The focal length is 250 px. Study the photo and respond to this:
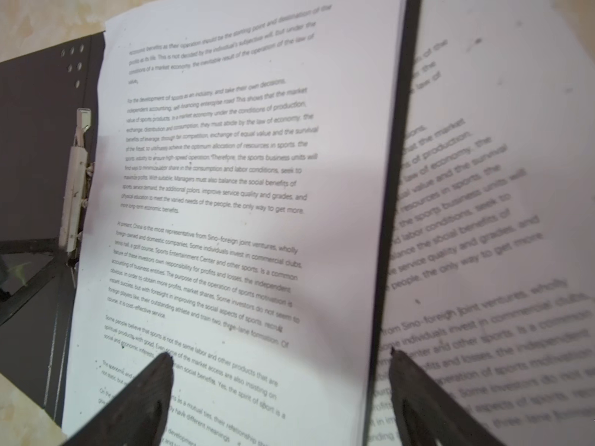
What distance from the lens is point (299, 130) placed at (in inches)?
5.10

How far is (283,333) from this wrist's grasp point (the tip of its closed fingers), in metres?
0.03

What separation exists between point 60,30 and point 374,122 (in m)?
0.31

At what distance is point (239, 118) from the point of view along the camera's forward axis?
14.2 cm

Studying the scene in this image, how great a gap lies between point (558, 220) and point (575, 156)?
2.2 centimetres

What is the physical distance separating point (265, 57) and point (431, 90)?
87 millimetres

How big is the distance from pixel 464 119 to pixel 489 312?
2.86 inches

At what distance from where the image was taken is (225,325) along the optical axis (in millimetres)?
139

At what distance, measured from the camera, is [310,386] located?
12.2 centimetres

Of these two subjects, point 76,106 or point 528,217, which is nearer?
point 528,217

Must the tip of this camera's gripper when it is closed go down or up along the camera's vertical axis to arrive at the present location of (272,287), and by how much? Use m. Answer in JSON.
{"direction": "up", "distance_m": 0.019}

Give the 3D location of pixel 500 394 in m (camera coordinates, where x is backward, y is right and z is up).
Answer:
(-0.099, 0.076, -0.060)

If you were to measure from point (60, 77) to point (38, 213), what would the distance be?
0.395 feet

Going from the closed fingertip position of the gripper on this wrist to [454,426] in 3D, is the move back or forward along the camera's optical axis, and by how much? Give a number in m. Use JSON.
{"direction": "back", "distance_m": 0.030}

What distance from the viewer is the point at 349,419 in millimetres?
116

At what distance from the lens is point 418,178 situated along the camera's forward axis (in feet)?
0.37

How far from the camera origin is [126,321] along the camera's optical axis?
0.17 meters

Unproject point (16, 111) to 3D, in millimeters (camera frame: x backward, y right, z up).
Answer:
(-239, -294, 109)

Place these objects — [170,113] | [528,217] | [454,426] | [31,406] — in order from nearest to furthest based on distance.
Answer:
[454,426] → [528,217] → [170,113] → [31,406]

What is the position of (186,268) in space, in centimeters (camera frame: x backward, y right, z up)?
(-15.0, -6.9, -2.7)

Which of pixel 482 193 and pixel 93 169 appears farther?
pixel 93 169

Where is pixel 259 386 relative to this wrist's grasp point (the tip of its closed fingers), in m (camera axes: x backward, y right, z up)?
(-0.036, -0.012, -0.030)

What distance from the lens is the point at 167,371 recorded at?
0.09m

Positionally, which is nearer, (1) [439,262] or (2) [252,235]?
(1) [439,262]

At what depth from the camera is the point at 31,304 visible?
21.0cm

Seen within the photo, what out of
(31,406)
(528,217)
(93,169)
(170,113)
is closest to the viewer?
(528,217)

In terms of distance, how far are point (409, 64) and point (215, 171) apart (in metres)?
0.11
